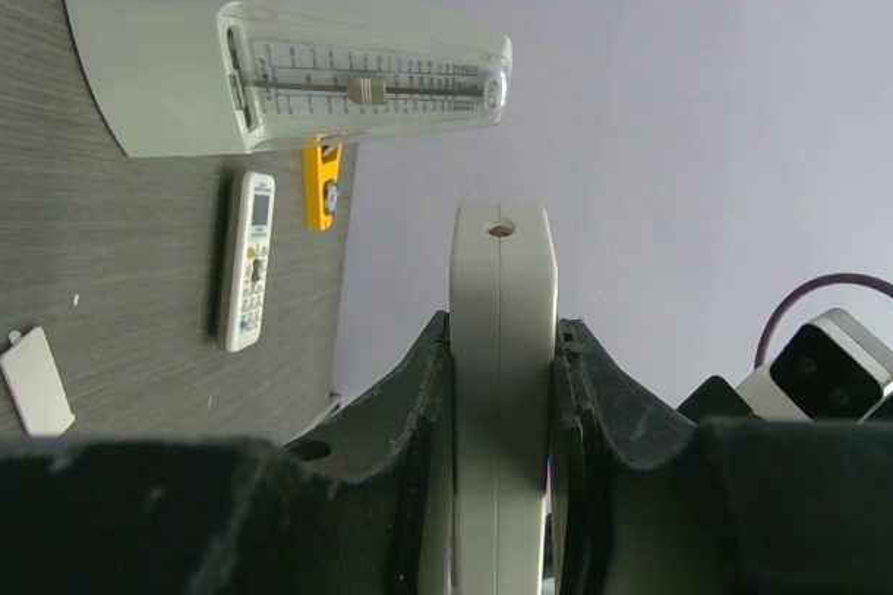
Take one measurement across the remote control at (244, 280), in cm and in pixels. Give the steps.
Real span ~ 12.9 cm
Edges: (239, 348), (254, 173)
Span in the image = sqrt((254 - 239)**2 + (348 - 173)**2) = 176 px
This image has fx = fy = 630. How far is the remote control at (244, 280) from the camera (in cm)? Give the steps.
Distance = focal length * real span / span in the image = 630 * 12.9 / 176 = 46.2 cm
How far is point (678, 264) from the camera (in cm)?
87.2
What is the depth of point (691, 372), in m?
0.873
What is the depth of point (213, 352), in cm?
46.8
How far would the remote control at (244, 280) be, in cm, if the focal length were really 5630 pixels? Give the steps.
Distance = focal length * real span / span in the image = 5630 * 12.9 / 176 = 412.7 cm
